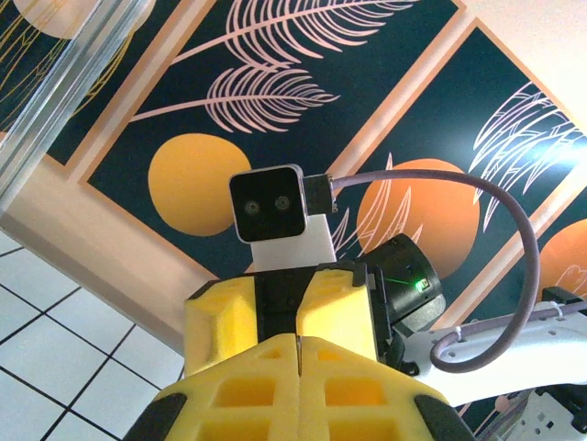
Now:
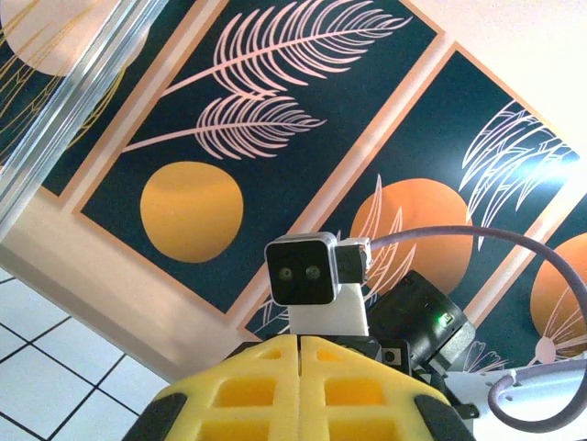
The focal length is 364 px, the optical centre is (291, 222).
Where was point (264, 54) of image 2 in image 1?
[279, 23]
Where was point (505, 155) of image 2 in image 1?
[517, 138]
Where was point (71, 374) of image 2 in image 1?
[86, 344]
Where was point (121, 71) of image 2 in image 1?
[129, 35]
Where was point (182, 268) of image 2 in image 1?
[189, 241]
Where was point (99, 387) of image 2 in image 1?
[113, 356]
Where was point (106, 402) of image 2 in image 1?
[121, 371]
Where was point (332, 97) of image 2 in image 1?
[347, 72]
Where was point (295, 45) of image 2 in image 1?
[311, 15]
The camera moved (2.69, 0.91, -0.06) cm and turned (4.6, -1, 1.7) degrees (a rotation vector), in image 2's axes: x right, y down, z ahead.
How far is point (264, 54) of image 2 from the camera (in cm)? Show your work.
Same point in image 1: (279, 23)
Lens distortion: small
Without the rotation = (279, 23) rotated by (-4.6, 1, -1.7) degrees = (280, 60)
Shift in x = 280 − 264 = 16 px
Pixels from centre = 280 − 291 = -11 px
Depth = (focal length × move right − pixels from centre × move ahead) ÷ shift = (364 × 2.69 − (-11) × (-0.06)) ÷ 16 = (979.16 − 0.66) ÷ 16 = 978.5 ÷ 16 = 61.2 cm
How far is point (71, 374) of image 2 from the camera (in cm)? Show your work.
Same point in image 1: (86, 344)
Lens distortion: small
Without the rotation = (86, 344) rotated by (-4.6, 1, -1.7) degrees = (92, 382)
Shift in x = 92 − 71 = 21 px
Pixels from centre = 92 − 291 = -199 px
Depth = (focal length × move right − pixels from centre × move ahead) ÷ shift = (364 × 2.69 − (-199) × (-0.06)) ÷ 21 = (979.16 − 11.94) ÷ 21 = 967.22 ÷ 21 = 46.1 cm
